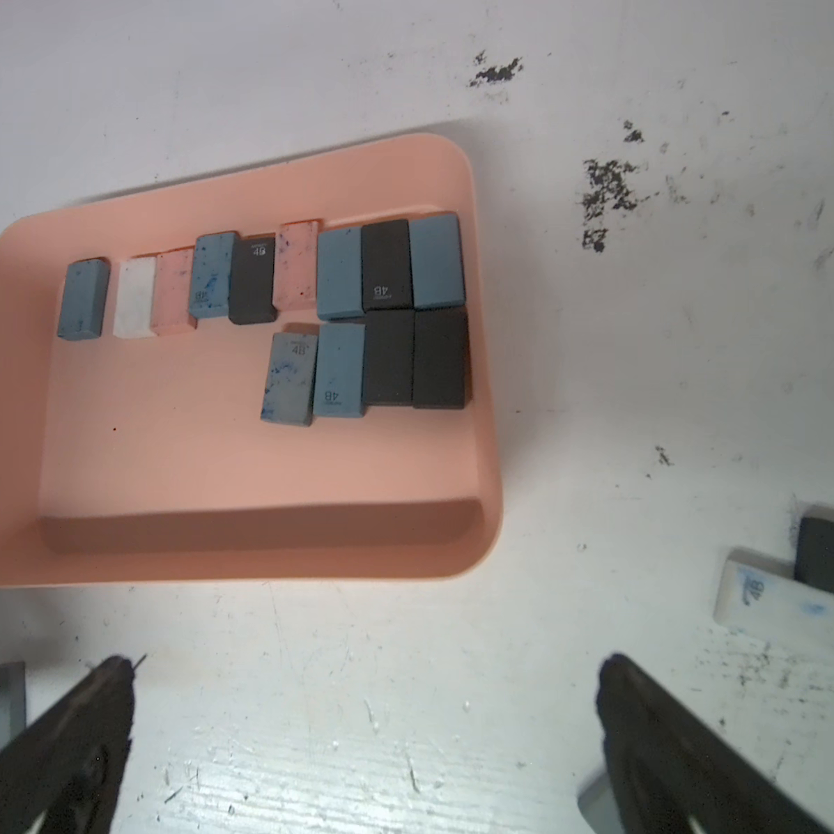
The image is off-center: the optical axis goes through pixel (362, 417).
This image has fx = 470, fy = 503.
Operator: Find the white eraser in the camera frame (x right, y down, z forward) and report its coordinates in cm.
Robot: (16.6, 6.8, 18.4)
